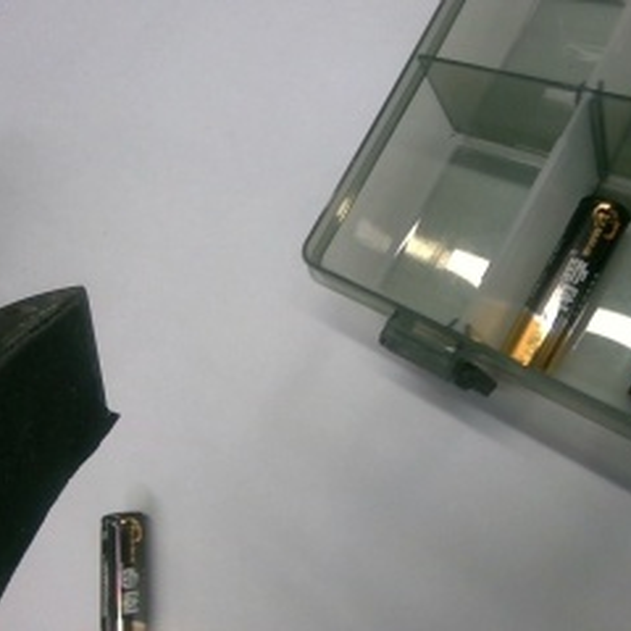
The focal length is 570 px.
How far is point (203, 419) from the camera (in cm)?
20.2
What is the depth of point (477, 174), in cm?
17.9
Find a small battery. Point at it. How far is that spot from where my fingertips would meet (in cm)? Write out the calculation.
Where the fingertips would meet: at (386, 348), depth: about 11.2 cm
Small battery: at (122, 524), depth: about 19.1 cm
Forward = object depth - fingertip depth = 19.1 - 11.2 = 7.9 cm
Right of the fingertips: about -8.2 cm
Down from the fingertips: about 6.4 cm
Straight-line distance = sqrt(forward^2 + right^2 + down^2) = sqrt(7.9^2 + (-8.2)^2 + 6.4^2) = 13.1 cm
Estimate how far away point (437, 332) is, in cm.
12.9
